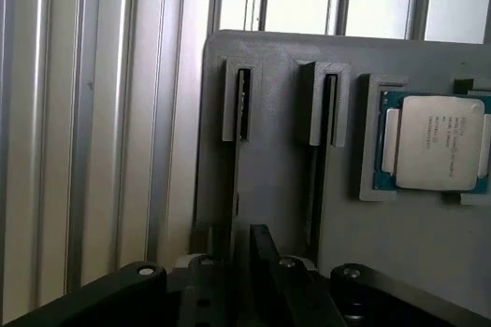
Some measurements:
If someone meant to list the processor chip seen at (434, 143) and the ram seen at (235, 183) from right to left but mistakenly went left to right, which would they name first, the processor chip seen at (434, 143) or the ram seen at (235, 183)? The ram.
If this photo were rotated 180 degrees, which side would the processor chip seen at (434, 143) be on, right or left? Left.
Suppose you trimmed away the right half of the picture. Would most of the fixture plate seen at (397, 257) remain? No.
